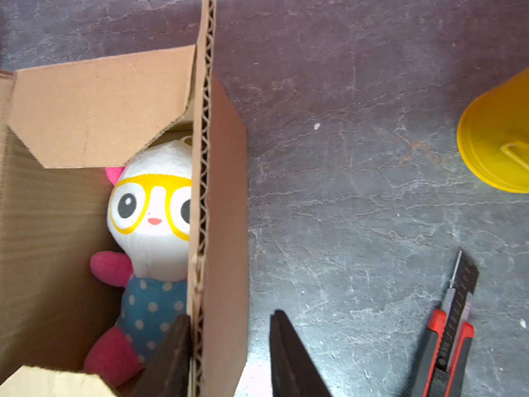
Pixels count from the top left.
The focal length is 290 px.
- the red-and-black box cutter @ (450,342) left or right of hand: Right.
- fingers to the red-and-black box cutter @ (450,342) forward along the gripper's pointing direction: 89 mm.
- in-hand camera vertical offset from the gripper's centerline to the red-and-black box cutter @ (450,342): 145 mm down.
